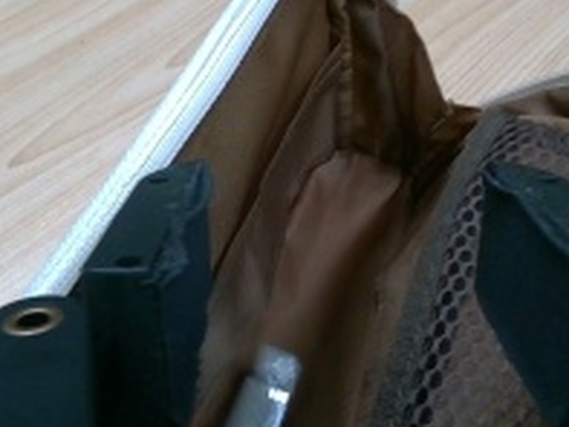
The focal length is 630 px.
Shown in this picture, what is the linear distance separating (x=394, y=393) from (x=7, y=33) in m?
0.234

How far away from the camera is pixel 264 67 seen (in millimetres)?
148

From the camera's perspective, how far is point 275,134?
16.4 cm

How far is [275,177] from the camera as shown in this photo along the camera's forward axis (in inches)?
6.69

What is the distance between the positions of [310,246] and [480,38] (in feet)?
0.480

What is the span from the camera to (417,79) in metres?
0.193

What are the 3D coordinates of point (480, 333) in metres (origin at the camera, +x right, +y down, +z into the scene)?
(0.043, 0.026, 0.136)

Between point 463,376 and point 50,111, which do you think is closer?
point 463,376

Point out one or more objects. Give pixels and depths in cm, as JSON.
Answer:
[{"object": "pouch", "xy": [342, 157], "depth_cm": 22.1}]

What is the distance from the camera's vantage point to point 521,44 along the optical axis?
288 millimetres

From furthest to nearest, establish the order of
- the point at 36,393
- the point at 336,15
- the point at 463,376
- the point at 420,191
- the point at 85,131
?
the point at 85,131 > the point at 420,191 > the point at 336,15 > the point at 463,376 > the point at 36,393

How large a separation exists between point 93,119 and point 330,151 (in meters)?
0.097

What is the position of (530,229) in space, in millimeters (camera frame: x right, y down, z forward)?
(35, 2, 88)

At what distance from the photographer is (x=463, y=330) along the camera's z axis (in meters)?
0.137

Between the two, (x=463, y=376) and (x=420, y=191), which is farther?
(x=420, y=191)

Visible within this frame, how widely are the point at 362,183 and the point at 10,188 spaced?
12.6cm

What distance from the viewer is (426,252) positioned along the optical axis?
154mm

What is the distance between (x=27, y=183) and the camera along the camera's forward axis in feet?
0.748
